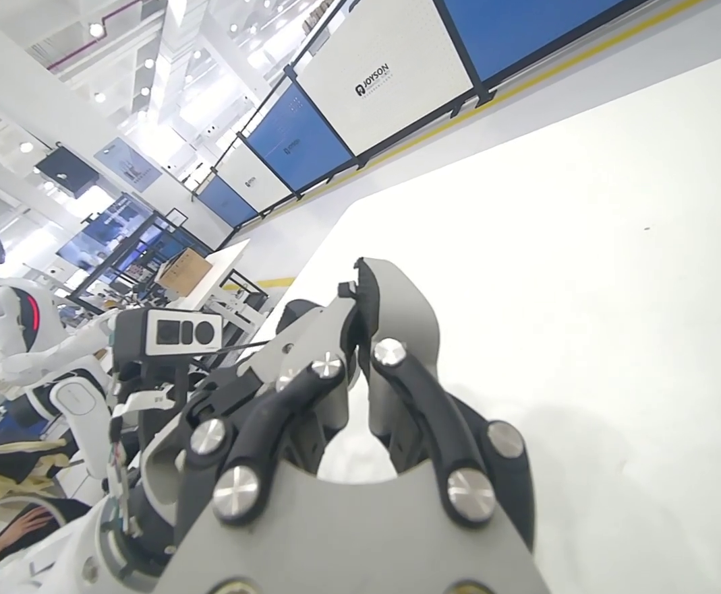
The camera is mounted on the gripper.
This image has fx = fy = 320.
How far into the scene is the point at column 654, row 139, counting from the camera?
10.6 in
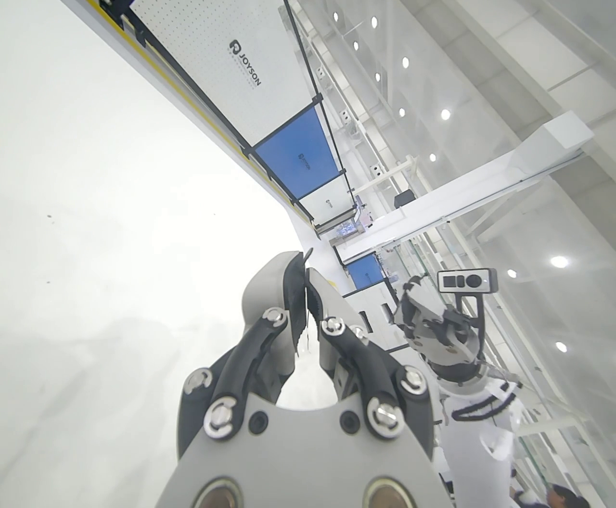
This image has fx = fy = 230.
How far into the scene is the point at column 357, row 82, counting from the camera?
190.1 in
